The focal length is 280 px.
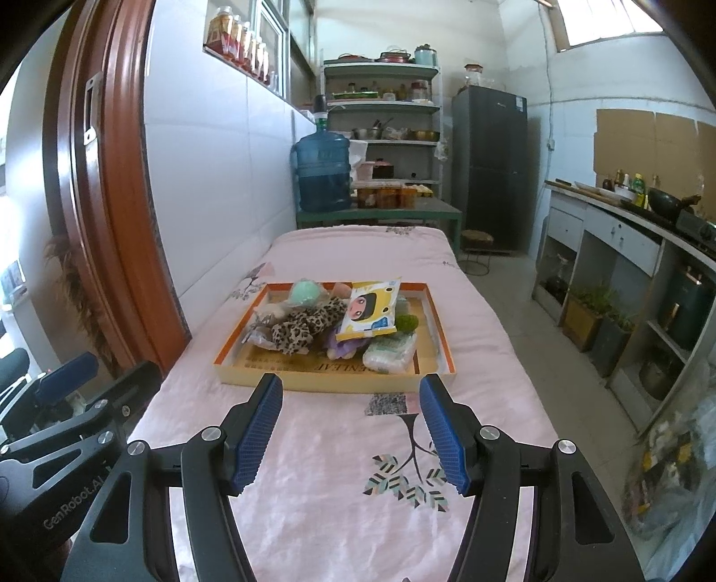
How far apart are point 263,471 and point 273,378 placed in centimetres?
18.1

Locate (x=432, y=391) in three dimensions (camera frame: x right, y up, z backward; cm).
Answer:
(3.1, -3.3, -10.2)

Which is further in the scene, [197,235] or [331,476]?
[197,235]

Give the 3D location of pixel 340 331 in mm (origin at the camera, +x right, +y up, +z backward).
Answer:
(-17, -33, -353)

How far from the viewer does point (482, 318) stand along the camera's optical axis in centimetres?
44.5

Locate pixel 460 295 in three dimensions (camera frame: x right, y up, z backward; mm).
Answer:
(211, 21, -519)

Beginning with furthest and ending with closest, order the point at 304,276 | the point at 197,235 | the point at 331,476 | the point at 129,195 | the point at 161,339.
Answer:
the point at 304,276 > the point at 197,235 > the point at 161,339 > the point at 129,195 > the point at 331,476

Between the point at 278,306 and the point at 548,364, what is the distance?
122.1 cm

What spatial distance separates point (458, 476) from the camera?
2.63 inches

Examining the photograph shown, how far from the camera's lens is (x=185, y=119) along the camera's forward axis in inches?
13.64

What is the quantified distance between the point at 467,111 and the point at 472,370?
2.231 metres

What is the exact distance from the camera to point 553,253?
4.309 ft

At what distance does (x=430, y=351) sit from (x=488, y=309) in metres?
0.186

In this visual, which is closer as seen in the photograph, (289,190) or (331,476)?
(331,476)

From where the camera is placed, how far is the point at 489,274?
73.38 inches

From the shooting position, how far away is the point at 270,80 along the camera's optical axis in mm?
701

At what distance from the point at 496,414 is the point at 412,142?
2.282 meters

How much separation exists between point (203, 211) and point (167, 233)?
5.04 inches

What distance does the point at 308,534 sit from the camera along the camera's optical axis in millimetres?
170

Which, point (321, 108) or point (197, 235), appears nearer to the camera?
point (197, 235)

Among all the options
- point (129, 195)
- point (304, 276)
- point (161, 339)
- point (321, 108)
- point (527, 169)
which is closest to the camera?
point (129, 195)

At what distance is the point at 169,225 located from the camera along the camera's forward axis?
368 mm

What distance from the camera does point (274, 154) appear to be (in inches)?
34.84
